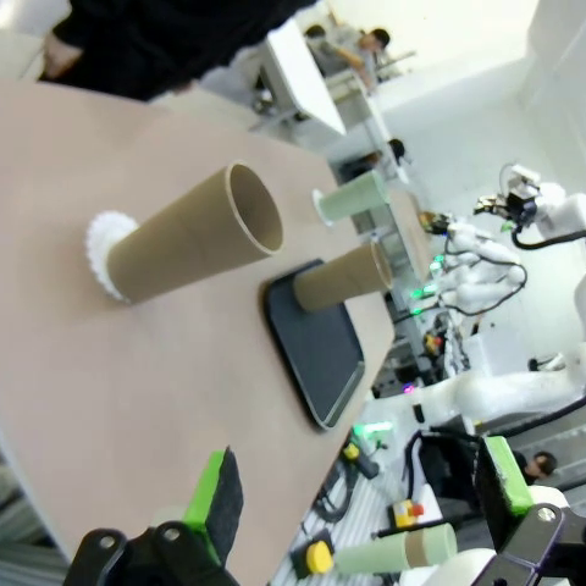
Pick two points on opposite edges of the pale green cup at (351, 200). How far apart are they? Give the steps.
True size ~ 7.6 cm
Edge pixels: (346, 183), (356, 213)
Size in pixels = sqrt((356 - 346)**2 + (213 - 183)**2) = 32 px
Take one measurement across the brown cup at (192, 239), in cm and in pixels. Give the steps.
True size ~ 7.1 cm
Edge pixels: (173, 202), (210, 275)
Size in pixels = sqrt((210 - 173)**2 + (275 - 202)**2) = 82 px
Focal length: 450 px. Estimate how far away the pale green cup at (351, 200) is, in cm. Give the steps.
Distance from the camera = focal length * true size / size in pixels = 450 * 7.6 / 32 = 106.9 cm
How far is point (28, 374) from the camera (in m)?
0.28
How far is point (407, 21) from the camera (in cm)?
393.0
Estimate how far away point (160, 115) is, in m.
0.56
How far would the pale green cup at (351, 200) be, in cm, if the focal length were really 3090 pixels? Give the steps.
Distance from the camera = focal length * true size / size in pixels = 3090 * 7.6 / 32 = 733.9 cm
